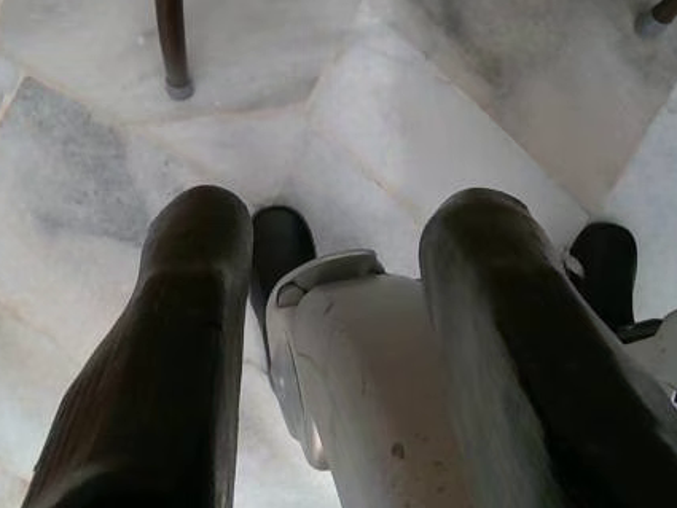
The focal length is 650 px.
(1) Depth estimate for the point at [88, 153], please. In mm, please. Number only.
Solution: 614
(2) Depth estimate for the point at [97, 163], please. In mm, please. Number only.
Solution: 617
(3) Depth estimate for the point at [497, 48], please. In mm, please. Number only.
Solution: 650
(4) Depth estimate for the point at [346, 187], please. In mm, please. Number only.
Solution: 658
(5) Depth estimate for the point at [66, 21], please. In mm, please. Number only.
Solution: 584
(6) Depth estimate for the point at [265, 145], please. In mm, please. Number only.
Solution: 637
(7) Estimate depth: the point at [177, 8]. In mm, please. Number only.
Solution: 481
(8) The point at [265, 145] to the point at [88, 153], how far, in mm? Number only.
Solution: 174
